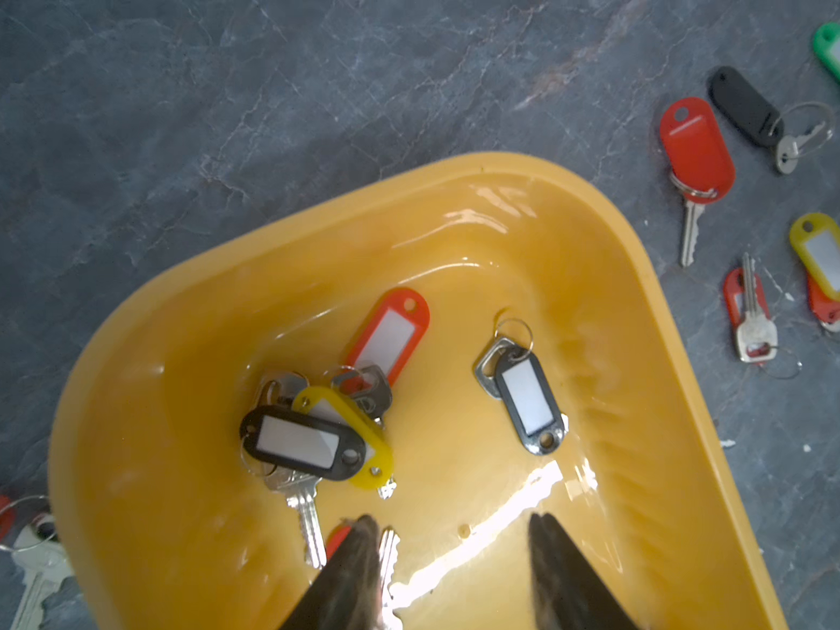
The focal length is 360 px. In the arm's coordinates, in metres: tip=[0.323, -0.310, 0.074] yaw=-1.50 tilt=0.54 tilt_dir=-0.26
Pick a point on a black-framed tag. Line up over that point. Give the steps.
Black-framed tag: pixel (291, 439)
Spot straight below the gripper: (426, 454)
Offset right in the image ≈ -0.053 m
Offset up in the image ≈ 0.011 m
Image right, in the arm's axes = (cos(yaw), sin(yaw)) = (cos(-1.50), sin(-1.50)) = (0.071, -0.997)
Image up, in the arm's axes = (-sin(yaw), cos(yaw)) = (0.997, 0.071)
Move = offset right · image right + offset up · image up = -0.053 · (0.071, -0.997) + 0.011 · (0.997, 0.071) = (0.007, 0.054) m
New position = tip + move = (0.323, -0.310) + (0.007, 0.054) = (0.330, -0.256) m
Distance to move = √(0.007² + 0.054²) = 0.054 m
Lined up before moving (within 0.02 m)? 0.054 ≥ 0.02, so no
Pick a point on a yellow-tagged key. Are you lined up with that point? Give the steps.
Yellow-tagged key: pixel (831, 260)
Spot straight below the gripper: (426, 454)
Offset right in the image ≈ 0.217 m
Offset up in the image ≈ 0.085 m
Image right, in the arm's axes = (cos(yaw), sin(yaw)) = (cos(-1.50), sin(-1.50)) = (0.071, -0.997)
Image up, in the arm's axes = (-sin(yaw), cos(yaw)) = (0.997, 0.071)
Move = offset right · image right + offset up · image up = 0.217 · (0.071, -0.997) + 0.085 · (0.997, 0.071) = (0.100, -0.210) m
New position = tip + move = (0.323, -0.310) + (0.100, -0.210) = (0.423, -0.520) m
Distance to move = √(0.100² + (-0.210)²) = 0.233 m
Lined up (within 0.02 m)? 0.233 ≥ 0.02, so no
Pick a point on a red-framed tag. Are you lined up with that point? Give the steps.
Red-framed tag: pixel (688, 128)
Spot straight below the gripper: (426, 454)
Offset right in the image ≈ 0.128 m
Offset up in the image ≈ 0.142 m
Image right, in the arm's axes = (cos(yaw), sin(yaw)) = (cos(-1.50), sin(-1.50)) = (0.071, -0.997)
Image up, in the arm's axes = (-sin(yaw), cos(yaw)) = (0.997, 0.071)
Move = offset right · image right + offset up · image up = 0.128 · (0.071, -0.997) + 0.142 · (0.997, 0.071) = (0.151, -0.118) m
New position = tip + move = (0.323, -0.310) + (0.151, -0.118) = (0.474, -0.428) m
Distance to move = √(0.151² + (-0.118)²) = 0.192 m
Lined up (within 0.02 m)? 0.192 ≥ 0.02, so no
